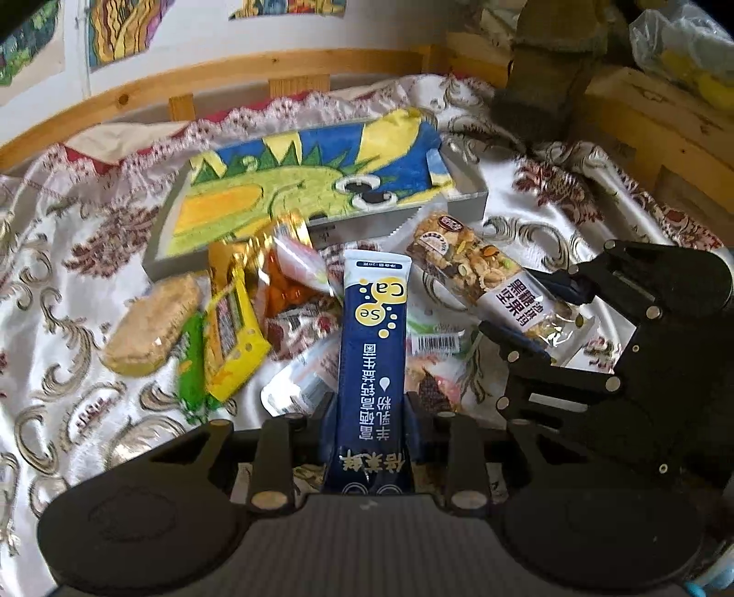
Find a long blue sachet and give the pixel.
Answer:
(373,340)

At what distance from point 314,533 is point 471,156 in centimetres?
45.9

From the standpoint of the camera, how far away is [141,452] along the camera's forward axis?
0.510ft

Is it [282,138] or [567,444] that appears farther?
[282,138]

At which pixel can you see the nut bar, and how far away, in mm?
[486,271], 203 mm

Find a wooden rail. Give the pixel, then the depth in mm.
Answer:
[284,69], 481 mm

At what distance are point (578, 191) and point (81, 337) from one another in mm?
541

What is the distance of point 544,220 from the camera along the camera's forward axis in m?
0.319

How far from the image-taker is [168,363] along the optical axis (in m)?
0.213

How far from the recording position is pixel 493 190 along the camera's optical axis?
1.259 ft

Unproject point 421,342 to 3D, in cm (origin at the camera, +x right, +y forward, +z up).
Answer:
(3.7, 24.2, -1.7)

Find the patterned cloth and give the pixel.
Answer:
(69, 284)

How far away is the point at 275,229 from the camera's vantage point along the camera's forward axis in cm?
27.1

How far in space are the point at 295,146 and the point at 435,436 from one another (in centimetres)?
46.3

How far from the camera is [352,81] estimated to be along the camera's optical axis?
548mm

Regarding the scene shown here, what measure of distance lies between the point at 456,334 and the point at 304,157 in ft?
1.120

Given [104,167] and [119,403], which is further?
[104,167]

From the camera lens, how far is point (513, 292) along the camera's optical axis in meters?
0.192

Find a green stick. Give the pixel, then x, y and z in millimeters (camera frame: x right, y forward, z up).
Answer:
[192,363], at (-116, 199, -29)

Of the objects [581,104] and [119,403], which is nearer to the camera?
[119,403]

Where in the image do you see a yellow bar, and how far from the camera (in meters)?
(229, 331), 0.210 meters

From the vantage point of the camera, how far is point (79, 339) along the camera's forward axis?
0.767ft

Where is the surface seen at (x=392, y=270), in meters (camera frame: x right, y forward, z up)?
(0.013, 0.195, 0.028)
